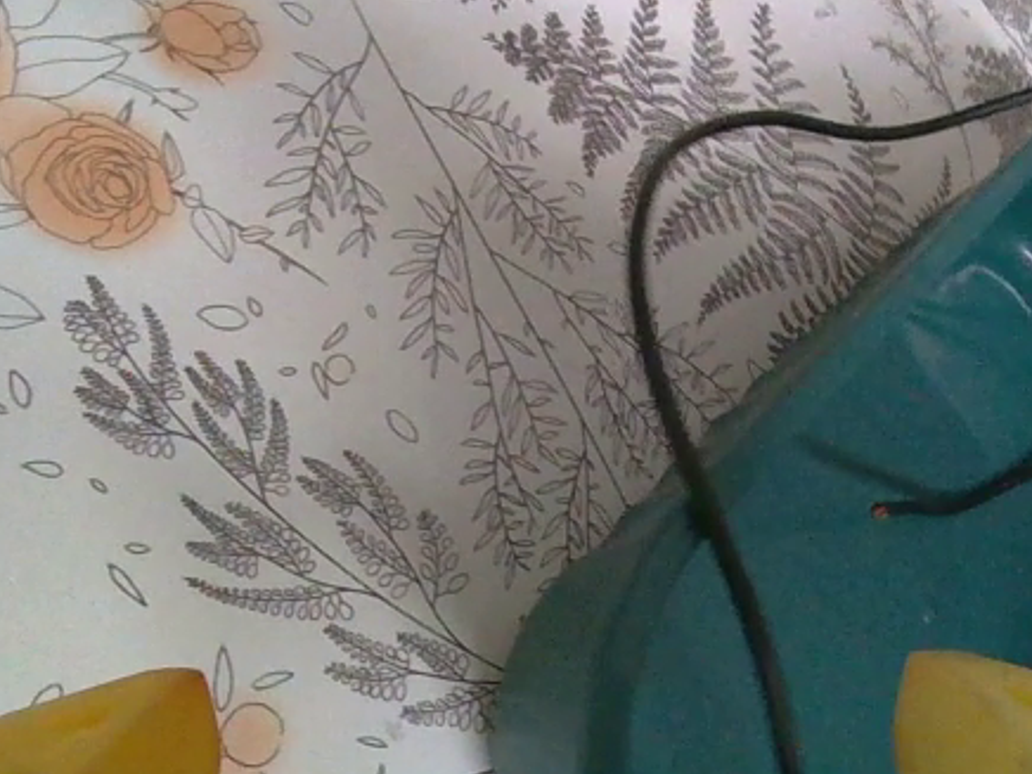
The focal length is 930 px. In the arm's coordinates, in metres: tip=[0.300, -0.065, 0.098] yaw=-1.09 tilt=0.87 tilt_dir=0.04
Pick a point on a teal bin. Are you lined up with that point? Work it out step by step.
Teal bin: at (964, 363)
Going straight down, the gripper lands at: (346, 692)
Gap right in the image ≈ 0.163 m
Gap up in the image ≈ 0.081 m
Image right, in the arm's axes = (cos(yaw), sin(yaw)) = (cos(-1.09), sin(-1.09)) = (0.462, -0.887)
Image up, in the arm's axes = (-sin(yaw), cos(yaw)) = (0.887, 0.462)
Move = gap right · image right + gap up · image up = 0.163 · (0.462, -0.887) + 0.081 · (0.887, 0.462) = (0.147, -0.107) m
Goal = tip + move = (0.300, -0.065) + (0.147, -0.107) = (0.447, -0.172) m
Distance to move = √(0.147² + (-0.107)²) = 0.182 m
Lined up (within 0.02 m)? 0.182 ≥ 0.02, so no
